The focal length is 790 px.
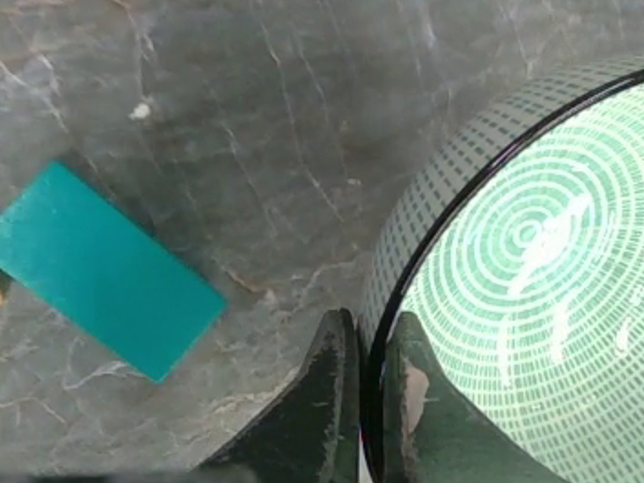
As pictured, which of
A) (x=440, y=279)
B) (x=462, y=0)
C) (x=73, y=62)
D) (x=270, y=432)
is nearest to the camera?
(x=270, y=432)

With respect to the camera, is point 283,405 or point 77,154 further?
point 77,154

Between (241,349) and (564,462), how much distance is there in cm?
8.8

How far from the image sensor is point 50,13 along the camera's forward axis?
7.46 inches

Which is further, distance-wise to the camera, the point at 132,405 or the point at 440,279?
the point at 132,405

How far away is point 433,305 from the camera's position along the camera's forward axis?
158 mm

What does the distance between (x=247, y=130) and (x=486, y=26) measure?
0.250 feet

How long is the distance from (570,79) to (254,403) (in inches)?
5.15

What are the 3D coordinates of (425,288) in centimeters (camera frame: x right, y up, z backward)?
(2.1, -0.9, -15.4)

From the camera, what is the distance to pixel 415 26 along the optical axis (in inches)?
8.53

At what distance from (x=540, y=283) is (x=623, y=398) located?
34 millimetres

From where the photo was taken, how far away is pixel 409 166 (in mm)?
221

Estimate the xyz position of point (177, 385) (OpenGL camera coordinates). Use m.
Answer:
(-0.037, -0.037, -0.209)

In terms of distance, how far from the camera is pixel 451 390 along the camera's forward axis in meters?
0.104

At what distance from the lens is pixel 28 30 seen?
0.189 m

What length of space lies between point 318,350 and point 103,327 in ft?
0.236

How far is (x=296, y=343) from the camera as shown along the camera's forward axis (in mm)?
217

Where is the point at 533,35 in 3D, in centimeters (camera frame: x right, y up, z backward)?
(6.3, 6.1, -22.8)

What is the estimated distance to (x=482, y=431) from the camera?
9.0cm

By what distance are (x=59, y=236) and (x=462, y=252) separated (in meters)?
0.085

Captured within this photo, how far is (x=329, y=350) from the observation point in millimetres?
121

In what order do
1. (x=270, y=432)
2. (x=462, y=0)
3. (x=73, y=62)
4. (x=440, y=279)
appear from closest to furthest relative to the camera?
1. (x=270, y=432)
2. (x=440, y=279)
3. (x=73, y=62)
4. (x=462, y=0)
